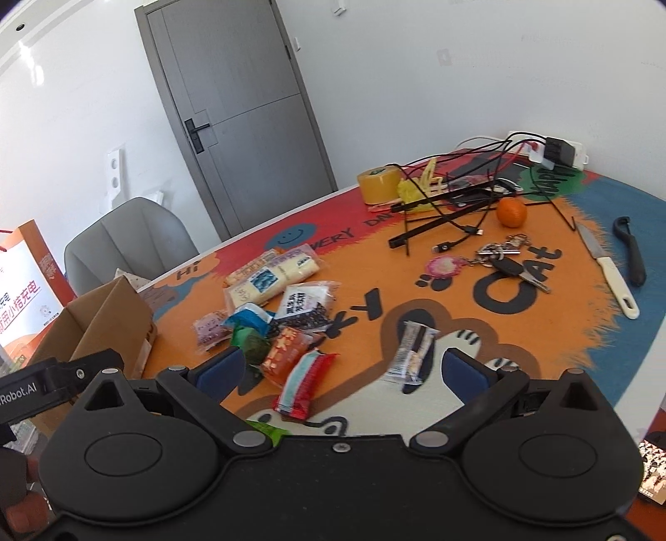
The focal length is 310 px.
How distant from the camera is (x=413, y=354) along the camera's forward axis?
22.3 cm

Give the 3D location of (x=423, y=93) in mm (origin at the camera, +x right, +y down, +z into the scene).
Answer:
(256, -563, 825)

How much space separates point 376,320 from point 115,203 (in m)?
1.859

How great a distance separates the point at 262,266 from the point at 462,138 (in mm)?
714

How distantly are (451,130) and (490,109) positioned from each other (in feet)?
0.608

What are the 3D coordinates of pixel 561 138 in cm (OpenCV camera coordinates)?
(46.0, -28.4, 48.2)

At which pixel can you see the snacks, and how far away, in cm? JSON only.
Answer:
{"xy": [302, 308], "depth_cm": 29.3}

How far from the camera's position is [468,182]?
18.55 inches

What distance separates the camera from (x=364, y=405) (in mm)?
220

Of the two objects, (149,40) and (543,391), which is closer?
(543,391)

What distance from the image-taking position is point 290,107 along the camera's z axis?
1.751 m

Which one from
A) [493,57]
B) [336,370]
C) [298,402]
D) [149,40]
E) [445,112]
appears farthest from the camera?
[149,40]

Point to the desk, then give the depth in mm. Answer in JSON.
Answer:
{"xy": [540, 333], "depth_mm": 218}

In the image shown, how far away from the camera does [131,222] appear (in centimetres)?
87.6

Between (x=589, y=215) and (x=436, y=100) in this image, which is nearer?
(x=589, y=215)

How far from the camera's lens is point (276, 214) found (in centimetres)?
202.2

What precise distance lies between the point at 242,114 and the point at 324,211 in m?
1.500

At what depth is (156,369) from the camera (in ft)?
1.054

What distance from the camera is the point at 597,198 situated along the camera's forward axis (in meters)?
0.352
